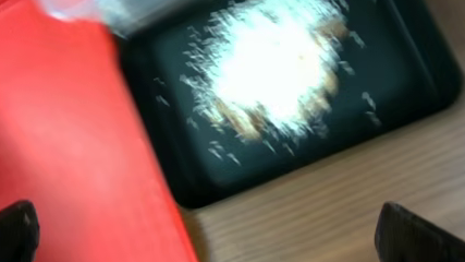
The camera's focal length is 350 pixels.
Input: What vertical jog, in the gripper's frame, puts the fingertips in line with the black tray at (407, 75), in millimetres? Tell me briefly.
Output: It's 50 millimeters down in the gripper's frame.
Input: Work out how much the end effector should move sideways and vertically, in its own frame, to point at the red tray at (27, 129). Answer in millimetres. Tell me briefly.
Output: Move 216 millimeters to the left and 147 millimeters down.
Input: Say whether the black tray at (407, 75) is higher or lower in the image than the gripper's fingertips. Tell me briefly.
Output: The black tray at (407, 75) is higher in the image.
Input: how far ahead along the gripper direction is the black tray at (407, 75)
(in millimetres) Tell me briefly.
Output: Looks like 226 millimeters.
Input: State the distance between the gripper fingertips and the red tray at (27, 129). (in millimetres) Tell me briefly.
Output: About 390 millimeters from the red tray at (27, 129).
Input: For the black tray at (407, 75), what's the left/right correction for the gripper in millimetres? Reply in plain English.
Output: 182 millimeters to the right to line up with the black tray at (407, 75).
